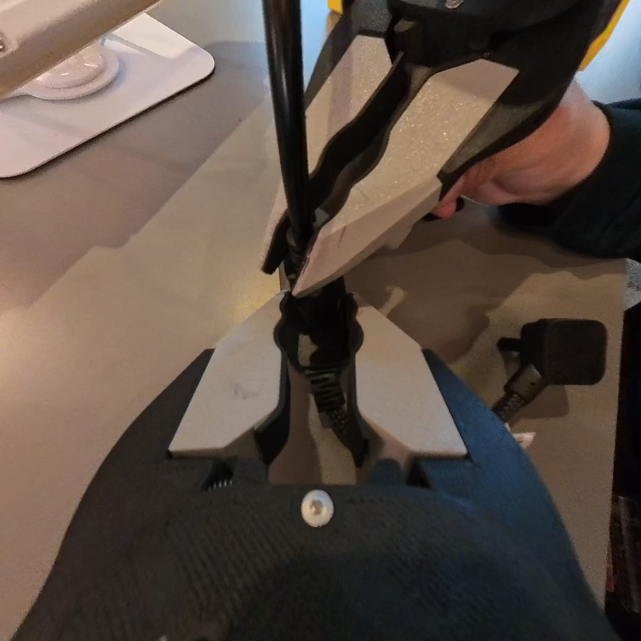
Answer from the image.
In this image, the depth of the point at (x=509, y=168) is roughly 136 millimeters.
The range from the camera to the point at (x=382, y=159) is 95 millimeters.
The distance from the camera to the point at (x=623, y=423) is 248 millimeters.
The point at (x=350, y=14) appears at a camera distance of 112 millimeters.
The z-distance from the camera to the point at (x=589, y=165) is 153 millimeters.
